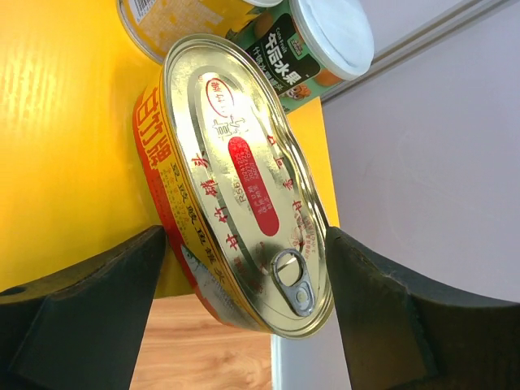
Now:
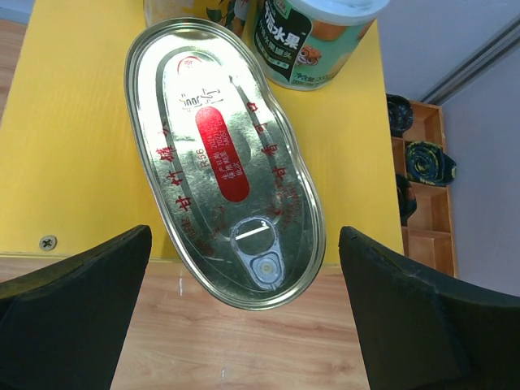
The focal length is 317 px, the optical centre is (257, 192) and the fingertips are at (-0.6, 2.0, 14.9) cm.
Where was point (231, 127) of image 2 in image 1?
[257, 159]
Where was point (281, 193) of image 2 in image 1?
[301, 225]
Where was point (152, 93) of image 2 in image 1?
[187, 117]
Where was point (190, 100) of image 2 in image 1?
[222, 128]
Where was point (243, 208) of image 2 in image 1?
[277, 241]
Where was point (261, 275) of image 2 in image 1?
[298, 303]
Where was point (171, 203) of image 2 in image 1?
[222, 243]
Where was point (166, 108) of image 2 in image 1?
[203, 135]
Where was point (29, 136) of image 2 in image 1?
out of view
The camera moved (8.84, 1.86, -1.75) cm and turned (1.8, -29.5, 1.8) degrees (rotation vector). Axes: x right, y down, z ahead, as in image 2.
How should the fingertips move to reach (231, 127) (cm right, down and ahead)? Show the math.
Match in image 1: (257, 159)
Lens distortion: small
With the camera's turn undone = (257, 159) rotated by (-1.8, 29.5, -1.8) degrees = (435, 162)
Parallax in x = 435 - 231 = 204 px
Pixels from centre = 435 - 257 = 178 px
Depth = (focal length * move right - pixels from centre * move ahead) / parallax = (317 * 8.84 - 178 * (-1.75)) / 204 = (2802.28 - (-311.5)) / 204 = 3113.78 / 204 = 15.3 cm
Right of the camera = (x - centre x) * depth / focal length = (231 - 257) * 15.3 / 317 = -1.3 cm
Down from the camera = (y - centre y) * depth / focal length = (127 - 192) * 15.3 / 317 = -3.1 cm
From the fingertips = (right, down, depth) - fingertips = (-1.3, -3.1, 15.3) - (-0.6, 2.0, 14.9) = (-0.7, -5.1, 0.4) cm
If I closed now, would that point be between the fingertips? no
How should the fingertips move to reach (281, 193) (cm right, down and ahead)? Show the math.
Match in image 1: (301, 225)
Lens distortion: small
With the camera's turn undone = (301, 225) rotated by (-1.8, 29.5, -1.8) degrees = (502, 240)
Parallax in x = 502 - 281 = 221 px
Pixels from centre = 502 - 257 = 245 px
Depth = (focal length * move right - pixels from centre * move ahead) / parallax = (317 * 8.84 - 245 * (-1.75)) / 221 = (2802.28 - (-428.75)) / 221 = 3231.03 / 221 = 14.6 cm
Right of the camera = (x - centre x) * depth / focal length = (281 - 257) * 14.6 / 317 = 1.1 cm
Down from the camera = (y - centre y) * depth / focal length = (193 - 192) * 14.6 / 317 = 0.0 cm
From the fingertips = (right, down, depth) - fingertips = (1.1, 0.0, 14.6) - (-0.6, 2.0, 14.9) = (1.7, -2.0, -0.3) cm
If I closed now, would that point be between the fingertips? maybe
